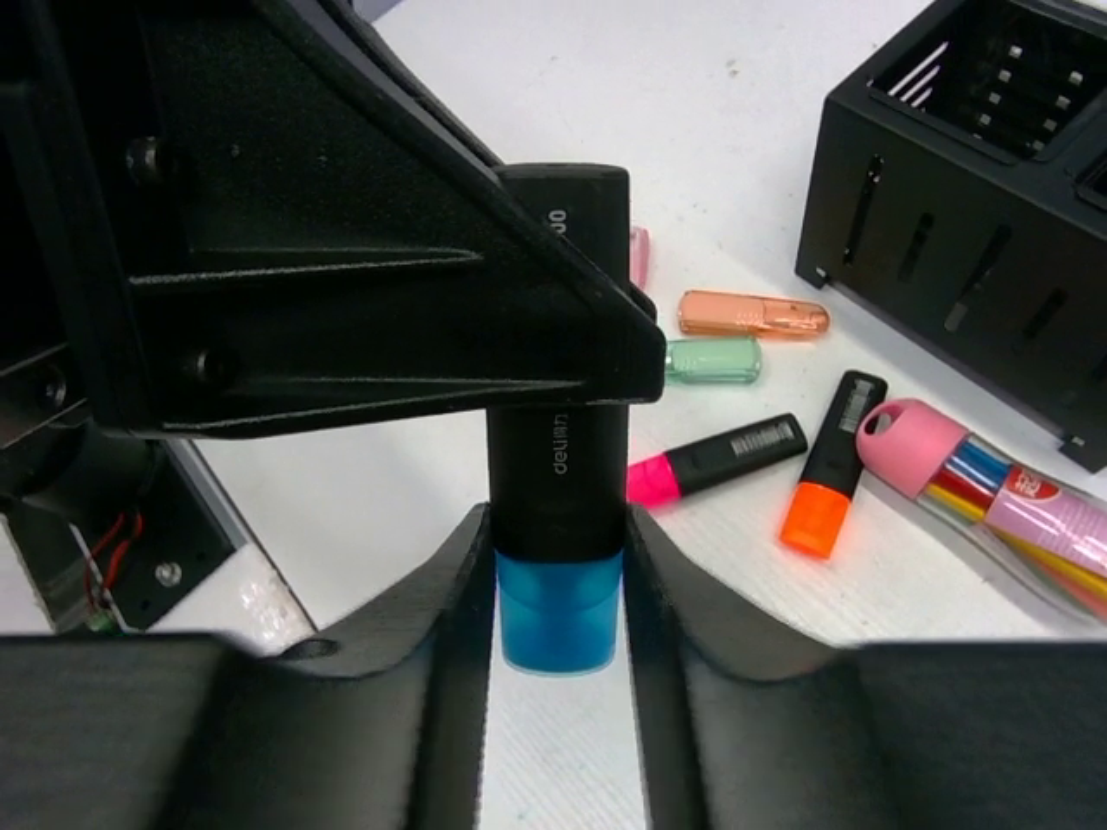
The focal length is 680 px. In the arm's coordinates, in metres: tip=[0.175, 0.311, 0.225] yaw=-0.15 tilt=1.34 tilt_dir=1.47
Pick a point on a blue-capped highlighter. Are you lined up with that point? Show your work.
Blue-capped highlighter: pixel (557, 469)
Spot straight below the gripper: (560, 507)
Offset right in the image: about 0.005 m
Offset up in the image: about -0.002 m
Image right, in the arm's axes = (cos(yaw), sin(yaw)) = (cos(-0.15), sin(-0.15)) = (0.989, -0.149)
Image up, in the arm's axes = (-sin(yaw), cos(yaw)) = (0.149, 0.989)
Move = offset right * image right + offset up * image up = 0.005 * (0.989, -0.149) + (-0.002) * (0.149, 0.989) = (0.005, -0.003) m
Target = tip + move = (0.175, 0.311) + (0.005, -0.003) = (0.180, 0.308) m
Length of the move = sqrt(0.005^2 + (-0.003)^2) = 0.006 m
Lined up (within 0.02 m)? 0.006 < 0.02, so yes
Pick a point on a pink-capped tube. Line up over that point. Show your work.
Pink-capped tube: pixel (1004, 502)
Spot straight below the gripper: (560, 507)
Offset right in the image: about 0.162 m
Offset up in the image: about 0.051 m
Image right, in the arm's axes = (cos(yaw), sin(yaw)) = (cos(-0.15), sin(-0.15)) = (0.989, -0.149)
Image up, in the arm's axes = (-sin(yaw), cos(yaw)) = (0.149, 0.989)
Move = offset right * image right + offset up * image up = 0.162 * (0.989, -0.149) + 0.051 * (0.149, 0.989) = (0.168, 0.026) m
Target = tip + move = (0.175, 0.311) + (0.168, 0.026) = (0.343, 0.337) m
Length of the move = sqrt(0.168^2 + 0.026^2) = 0.170 m
Already lined up (within 0.02 m)? 0.170 >= 0.02, so no
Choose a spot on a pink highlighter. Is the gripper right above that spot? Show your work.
Pink highlighter: pixel (718, 460)
Spot straight below the gripper: (560, 507)
Offset right in the image: about 0.041 m
Offset up in the image: about 0.091 m
Image right, in the arm's axes = (cos(yaw), sin(yaw)) = (cos(-0.15), sin(-0.15)) = (0.989, -0.149)
Image up, in the arm's axes = (-sin(yaw), cos(yaw)) = (0.149, 0.989)
Move = offset right * image right + offset up * image up = 0.041 * (0.989, -0.149) + 0.091 * (0.149, 0.989) = (0.054, 0.084) m
Target = tip + move = (0.175, 0.311) + (0.054, 0.084) = (0.229, 0.395) m
Length of the move = sqrt(0.054^2 + 0.084^2) = 0.100 m
Lined up (within 0.02 m)? 0.100 >= 0.02, so no
